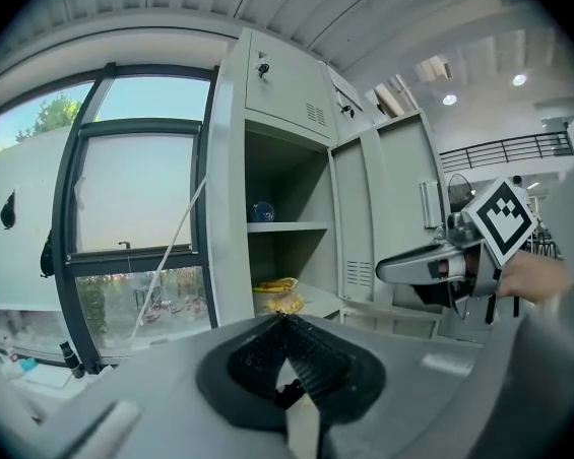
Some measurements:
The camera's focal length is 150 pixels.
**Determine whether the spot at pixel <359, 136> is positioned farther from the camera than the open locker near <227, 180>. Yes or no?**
Yes

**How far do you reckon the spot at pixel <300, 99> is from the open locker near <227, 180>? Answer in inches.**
Around 12.9 inches, point to point.

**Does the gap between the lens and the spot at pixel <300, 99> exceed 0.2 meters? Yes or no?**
Yes

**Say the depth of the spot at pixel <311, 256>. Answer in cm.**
Estimated at 50.8 centimeters.

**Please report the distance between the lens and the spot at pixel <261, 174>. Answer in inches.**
I'd estimate 23.7 inches.

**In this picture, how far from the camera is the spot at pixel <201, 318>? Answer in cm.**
The depth is 102.1 centimeters.

